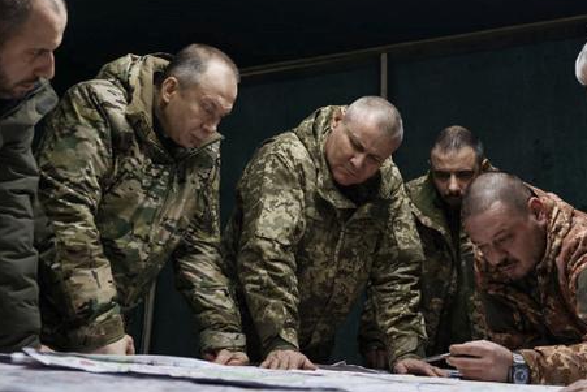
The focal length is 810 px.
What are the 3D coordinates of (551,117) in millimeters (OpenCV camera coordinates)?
(1342, -407, 4201)

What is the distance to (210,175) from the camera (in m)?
2.75

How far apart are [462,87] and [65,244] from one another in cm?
283

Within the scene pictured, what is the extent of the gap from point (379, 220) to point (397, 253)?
148 millimetres

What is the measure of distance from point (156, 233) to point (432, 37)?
2.43 metres

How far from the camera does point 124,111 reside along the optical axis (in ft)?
8.14

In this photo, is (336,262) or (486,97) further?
(486,97)

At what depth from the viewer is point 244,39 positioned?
450cm

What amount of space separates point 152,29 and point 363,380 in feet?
10.2

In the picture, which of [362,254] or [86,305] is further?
[362,254]

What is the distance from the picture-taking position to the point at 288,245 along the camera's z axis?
2.76 m

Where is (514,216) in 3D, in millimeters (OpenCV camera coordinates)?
(700, 66, 2566)

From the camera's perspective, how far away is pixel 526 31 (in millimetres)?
4231

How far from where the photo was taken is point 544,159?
13.8 ft

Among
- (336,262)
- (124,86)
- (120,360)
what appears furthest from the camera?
(336,262)

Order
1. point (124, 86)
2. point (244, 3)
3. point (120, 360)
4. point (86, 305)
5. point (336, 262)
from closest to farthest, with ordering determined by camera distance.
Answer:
point (120, 360), point (86, 305), point (124, 86), point (336, 262), point (244, 3)

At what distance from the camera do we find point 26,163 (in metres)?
2.07

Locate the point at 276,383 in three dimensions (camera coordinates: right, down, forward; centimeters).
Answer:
(-3, 28, 121)

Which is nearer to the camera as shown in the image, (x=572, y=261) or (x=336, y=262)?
(x=572, y=261)

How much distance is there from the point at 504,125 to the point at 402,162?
1.97 ft

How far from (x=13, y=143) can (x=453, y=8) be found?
2595mm

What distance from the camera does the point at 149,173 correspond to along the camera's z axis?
8.31ft

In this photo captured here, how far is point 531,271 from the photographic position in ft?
8.57
